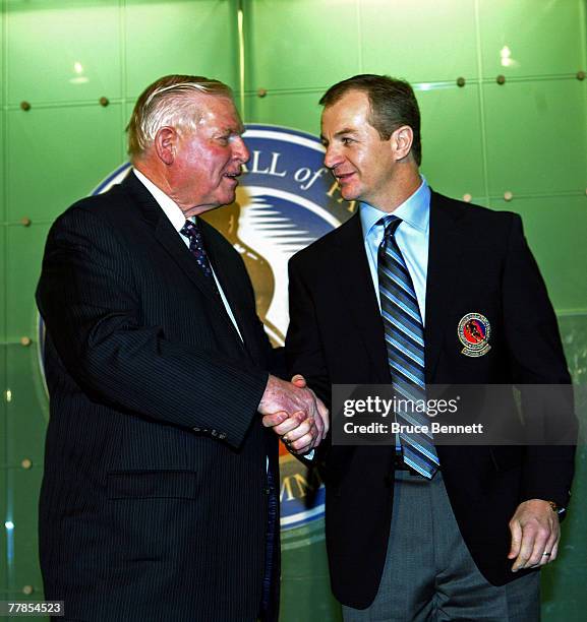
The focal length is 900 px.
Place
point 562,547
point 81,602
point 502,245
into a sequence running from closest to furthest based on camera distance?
point 81,602
point 502,245
point 562,547

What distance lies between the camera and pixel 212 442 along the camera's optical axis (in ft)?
5.77

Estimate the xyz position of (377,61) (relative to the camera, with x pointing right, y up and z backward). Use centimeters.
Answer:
(27, 80, -290)

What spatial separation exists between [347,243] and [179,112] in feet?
1.65

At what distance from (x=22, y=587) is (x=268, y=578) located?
1.24 m

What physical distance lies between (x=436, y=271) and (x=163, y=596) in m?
0.87

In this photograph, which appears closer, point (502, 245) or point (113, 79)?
point (502, 245)

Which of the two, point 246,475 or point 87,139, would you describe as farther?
point 87,139

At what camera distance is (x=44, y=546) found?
1.75 m

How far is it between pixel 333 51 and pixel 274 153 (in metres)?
0.40

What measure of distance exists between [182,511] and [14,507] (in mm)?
1337

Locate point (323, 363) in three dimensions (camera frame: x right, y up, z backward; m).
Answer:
(0.07, -0.12, -2.04)

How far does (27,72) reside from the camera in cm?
301

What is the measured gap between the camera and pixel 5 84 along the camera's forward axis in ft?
9.87

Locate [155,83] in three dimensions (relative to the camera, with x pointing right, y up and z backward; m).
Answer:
(-0.34, 0.55, -2.20)

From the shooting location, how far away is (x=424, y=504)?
1.84 m

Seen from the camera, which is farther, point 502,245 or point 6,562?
point 6,562

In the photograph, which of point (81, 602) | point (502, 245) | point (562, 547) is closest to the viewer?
point (81, 602)

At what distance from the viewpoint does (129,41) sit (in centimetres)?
299

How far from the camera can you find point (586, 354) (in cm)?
272

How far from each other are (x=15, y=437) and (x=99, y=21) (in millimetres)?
1391

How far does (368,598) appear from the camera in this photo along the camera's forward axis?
1800 mm

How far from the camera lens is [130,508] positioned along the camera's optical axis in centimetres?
167
